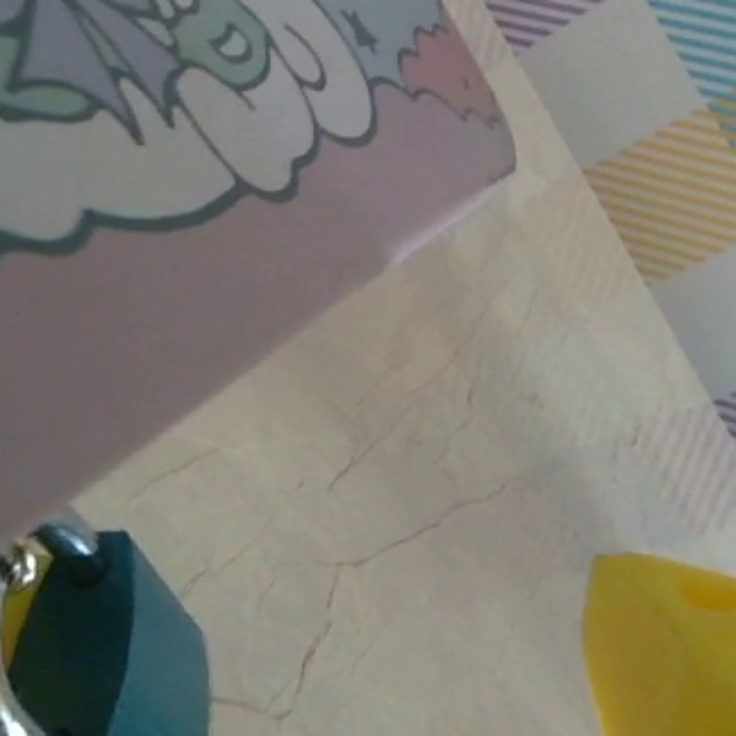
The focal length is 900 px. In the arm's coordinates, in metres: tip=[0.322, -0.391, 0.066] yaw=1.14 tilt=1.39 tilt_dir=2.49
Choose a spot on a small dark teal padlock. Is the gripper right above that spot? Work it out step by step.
Small dark teal padlock: at (94, 718)
Spot straight below the gripper: (44, 715)
Gap right in the image ≈ -0.020 m (as if seen from straight overhead; perspective puts the point's pixel right of the landing spot)
Gap up in the image ≈ -0.015 m
Image right, in the arm's axes = (cos(yaw), sin(yaw)) = (cos(1.14), sin(1.14)) = (0.418, 0.909)
Image up, in the arm's axes = (-sin(yaw), cos(yaw)) = (-0.909, 0.418)
Move = gap right × image right + gap up × image up = -0.020 × (0.418, 0.909) + (-0.015) × (-0.909, 0.418) = (0.005, -0.024) m
Goal = tip + move = (0.322, -0.391) + (0.005, -0.024) = (0.327, -0.415) m
Distance to move = √(0.005² + (-0.024)²) = 0.025 m
Lined up (within 0.02 m)? 0.025 ≥ 0.02, so no
